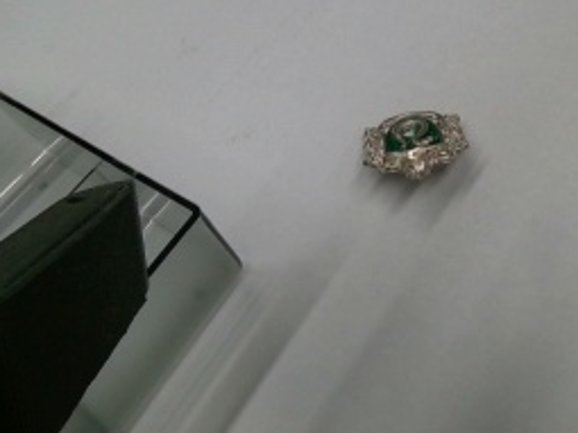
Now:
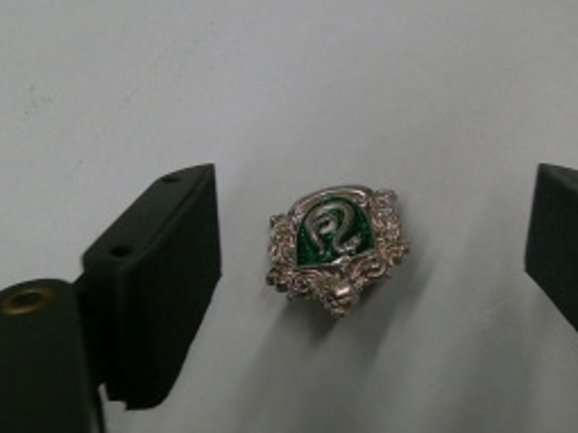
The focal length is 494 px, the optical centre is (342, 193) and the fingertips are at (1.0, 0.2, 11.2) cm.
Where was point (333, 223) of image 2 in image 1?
[412, 130]
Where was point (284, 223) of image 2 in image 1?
[376, 131]
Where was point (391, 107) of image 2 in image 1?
[458, 62]
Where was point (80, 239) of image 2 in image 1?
[222, 140]
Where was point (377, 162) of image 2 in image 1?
[446, 97]
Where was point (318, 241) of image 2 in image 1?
[401, 139]
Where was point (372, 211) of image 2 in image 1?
[441, 125]
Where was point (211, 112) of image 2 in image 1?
[321, 61]
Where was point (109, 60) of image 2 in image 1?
[243, 23]
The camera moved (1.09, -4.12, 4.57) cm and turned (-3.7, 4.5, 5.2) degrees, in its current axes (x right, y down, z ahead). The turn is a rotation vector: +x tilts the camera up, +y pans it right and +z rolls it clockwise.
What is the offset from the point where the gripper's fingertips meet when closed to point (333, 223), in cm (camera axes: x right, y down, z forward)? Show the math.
In image 1: (412, 130)
Lens distortion: small
With the camera's turn undone = (412, 130) rotated by (3.7, -4.5, -5.2) degrees = (366, 94)
Disparity in y = 94 - 223 = -129 px
Pixels from centre = 94 - 193 = -99 px
Depth = (focal length · move down - pixels from centre · move ahead) / disparity = (494 · (-4.12) - (-99) · 4.57) / (-129) = (-2035.28 - (-452.43)) / (-129) = -1582.85 / (-129) = 12.3 cm
Right of the camera = (x - centre x) · depth / focal length = (333 - 342) · 12.3 / 494 = -0.2 cm
Down from the camera = (y - centre y) · depth / focal length = (223 - 193) · 12.3 / 494 = 0.7 cm
From the fingertips = (right, down, depth) - fingertips = (-0.2, 0.7, 12.3) - (1.0, 0.2, 11.2) = (-1.2, 0.5, 1.1) cm
Between the fingers? maybe
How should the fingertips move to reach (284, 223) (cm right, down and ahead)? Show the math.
In image 1: (376, 131)
Lens distortion: small
With the camera's turn undone = (376, 131) rotated by (3.7, -4.5, -5.2) degrees = (330, 97)
Disparity in y = 97 - 223 = -126 px
Pixels from centre = 97 - 193 = -96 px
Depth = (focal length · move down - pixels from centre · move ahead) / disparity = (494 · (-4.12) - (-96) · 4.57) / (-126) = (-2035.28 - (-438.72)) / (-126) = -1596.56 / (-126) = 12.7 cm
Right of the camera = (x - centre x) · depth / focal length = (284 - 342) · 12.7 / 494 = -1.5 cm
Down from the camera = (y - centre y) · depth / focal length = (223 - 193) · 12.7 / 494 = 0.8 cm
From the fingertips = (right, down, depth) - fingertips = (-1.5, 0.8, 12.7) - (1.0, 0.2, 11.2) = (-2.5, 0.6, 1.5) cm
Between the fingers? maybe
